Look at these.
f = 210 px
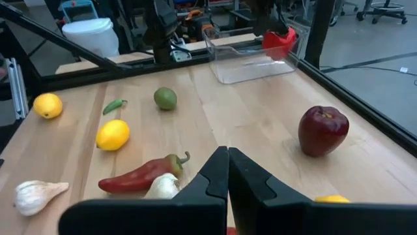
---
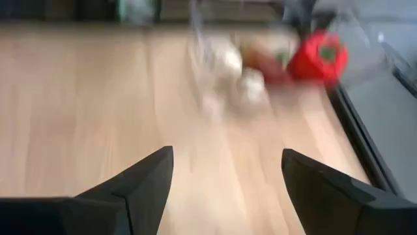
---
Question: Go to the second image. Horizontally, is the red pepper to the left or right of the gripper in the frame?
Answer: right

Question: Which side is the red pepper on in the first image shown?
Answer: left

